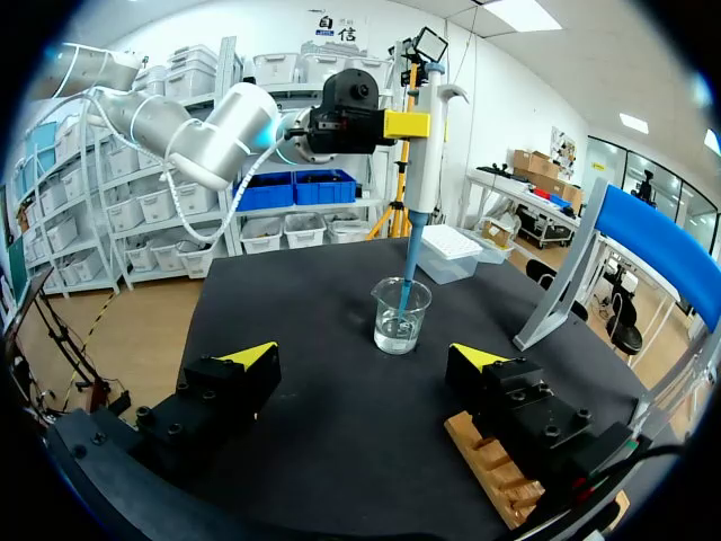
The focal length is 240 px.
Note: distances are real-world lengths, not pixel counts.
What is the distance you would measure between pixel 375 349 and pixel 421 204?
194mm

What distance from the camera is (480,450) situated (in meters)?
0.155

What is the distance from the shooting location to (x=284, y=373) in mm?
253

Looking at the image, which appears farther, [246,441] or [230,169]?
[230,169]

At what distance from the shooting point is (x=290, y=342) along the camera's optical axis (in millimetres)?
298

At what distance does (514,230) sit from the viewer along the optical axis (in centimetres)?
253.7

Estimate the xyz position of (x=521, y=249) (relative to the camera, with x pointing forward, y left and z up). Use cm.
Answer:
(203.2, -157.4, 13.7)

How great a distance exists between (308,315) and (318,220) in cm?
166.8

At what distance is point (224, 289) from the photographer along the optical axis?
378 millimetres

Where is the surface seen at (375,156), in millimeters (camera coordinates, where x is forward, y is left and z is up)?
(2008, -94, 973)

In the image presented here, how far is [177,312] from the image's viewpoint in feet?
4.025

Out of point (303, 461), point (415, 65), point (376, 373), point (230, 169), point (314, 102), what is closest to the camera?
point (303, 461)

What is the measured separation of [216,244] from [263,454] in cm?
171.3

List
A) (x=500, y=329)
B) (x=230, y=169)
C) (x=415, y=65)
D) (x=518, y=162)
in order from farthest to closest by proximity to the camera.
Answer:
1. (x=518, y=162)
2. (x=415, y=65)
3. (x=500, y=329)
4. (x=230, y=169)

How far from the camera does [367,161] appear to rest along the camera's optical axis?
6.791 ft

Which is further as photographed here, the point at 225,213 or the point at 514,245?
the point at 514,245

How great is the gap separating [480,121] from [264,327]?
3009 mm

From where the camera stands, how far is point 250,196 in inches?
54.26

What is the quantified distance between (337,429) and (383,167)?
7.089ft

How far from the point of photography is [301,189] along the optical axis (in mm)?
1453

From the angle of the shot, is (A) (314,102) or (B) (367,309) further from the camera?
(A) (314,102)

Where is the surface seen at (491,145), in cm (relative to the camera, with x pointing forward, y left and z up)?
(242.6, -159.3, 147.8)

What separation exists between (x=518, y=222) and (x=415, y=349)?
3.033 meters
